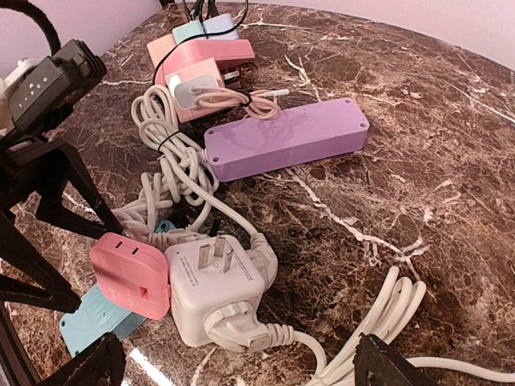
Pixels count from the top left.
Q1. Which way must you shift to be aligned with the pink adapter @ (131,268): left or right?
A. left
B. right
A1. A. left

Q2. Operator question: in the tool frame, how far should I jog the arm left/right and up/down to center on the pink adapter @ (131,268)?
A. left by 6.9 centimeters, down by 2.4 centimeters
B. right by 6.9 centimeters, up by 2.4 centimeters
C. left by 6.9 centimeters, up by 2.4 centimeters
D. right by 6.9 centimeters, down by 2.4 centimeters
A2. A. left by 6.9 centimeters, down by 2.4 centimeters

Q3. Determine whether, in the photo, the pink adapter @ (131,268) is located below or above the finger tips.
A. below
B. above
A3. B. above

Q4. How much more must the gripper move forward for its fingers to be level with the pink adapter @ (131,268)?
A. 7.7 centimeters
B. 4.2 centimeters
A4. A. 7.7 centimeters

